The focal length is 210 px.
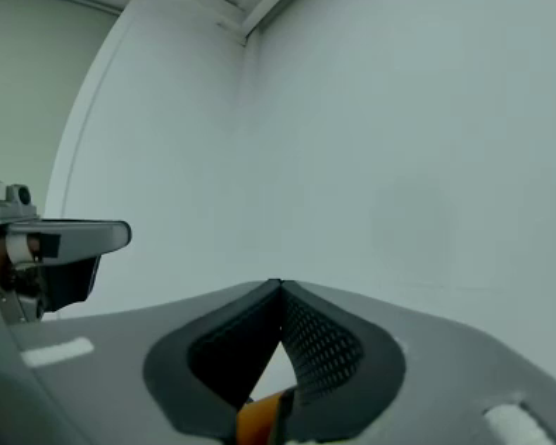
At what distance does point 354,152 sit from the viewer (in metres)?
0.69

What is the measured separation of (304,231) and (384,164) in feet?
1.30

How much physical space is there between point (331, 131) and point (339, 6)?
2.425 feet

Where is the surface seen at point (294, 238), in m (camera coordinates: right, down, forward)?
(0.069, 0.068, 0.885)

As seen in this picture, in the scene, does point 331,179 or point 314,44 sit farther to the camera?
point 314,44

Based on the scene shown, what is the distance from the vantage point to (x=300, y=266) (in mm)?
852

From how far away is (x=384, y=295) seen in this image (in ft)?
1.92

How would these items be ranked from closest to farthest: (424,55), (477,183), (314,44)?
(477,183)
(424,55)
(314,44)

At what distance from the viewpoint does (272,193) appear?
1013 mm

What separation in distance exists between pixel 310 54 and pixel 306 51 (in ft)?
0.17

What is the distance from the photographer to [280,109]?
1020 millimetres

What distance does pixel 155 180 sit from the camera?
1074 mm

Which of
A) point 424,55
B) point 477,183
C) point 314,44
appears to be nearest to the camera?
point 477,183

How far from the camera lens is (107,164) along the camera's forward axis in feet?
3.02

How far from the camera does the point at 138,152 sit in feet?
3.30

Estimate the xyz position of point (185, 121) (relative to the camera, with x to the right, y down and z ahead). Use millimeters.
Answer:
(-574, -595, 1138)

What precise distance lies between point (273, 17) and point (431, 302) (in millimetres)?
1975

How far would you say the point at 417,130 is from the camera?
1.707 ft

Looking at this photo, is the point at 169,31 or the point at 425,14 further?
the point at 169,31

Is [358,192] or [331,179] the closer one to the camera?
[358,192]

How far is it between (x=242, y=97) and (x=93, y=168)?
3.325 feet

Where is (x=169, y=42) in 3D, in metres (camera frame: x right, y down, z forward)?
(-0.738, -1.147, 1.005)

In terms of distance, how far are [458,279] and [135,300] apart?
4.521ft
